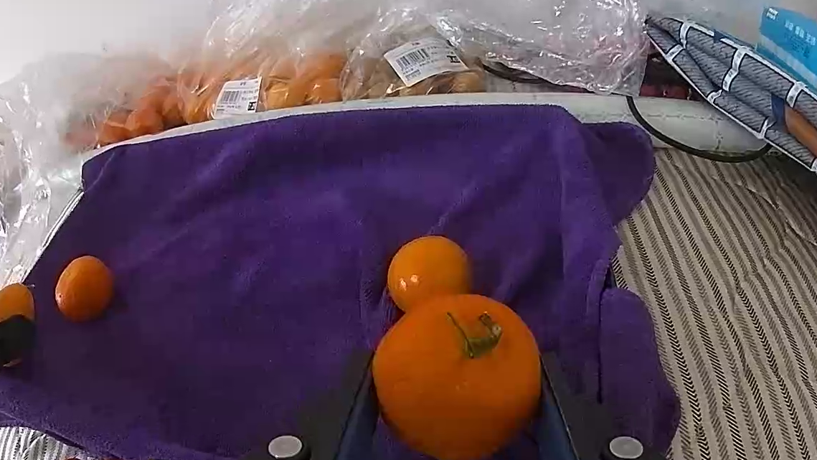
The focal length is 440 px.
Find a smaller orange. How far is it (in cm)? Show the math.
Pixel: (429, 273)
Endpoints: (387, 284), (468, 257)
Span in pixels = sqrt((468 - 387)**2 + (284 - 257)**2) = 85 px
True span ~ 3.4 cm
Distance = focal length * true span / span in pixels = 440 * 3.4 / 85 = 17.6 cm
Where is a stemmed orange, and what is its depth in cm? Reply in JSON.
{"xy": [457, 395], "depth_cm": 9.5}
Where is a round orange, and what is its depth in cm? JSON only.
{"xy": [82, 288], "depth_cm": 18.3}
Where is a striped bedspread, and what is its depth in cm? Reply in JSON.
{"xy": [770, 338], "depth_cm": 16.5}
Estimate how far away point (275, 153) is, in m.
0.252
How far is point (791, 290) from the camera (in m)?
0.181
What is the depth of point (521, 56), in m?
0.259
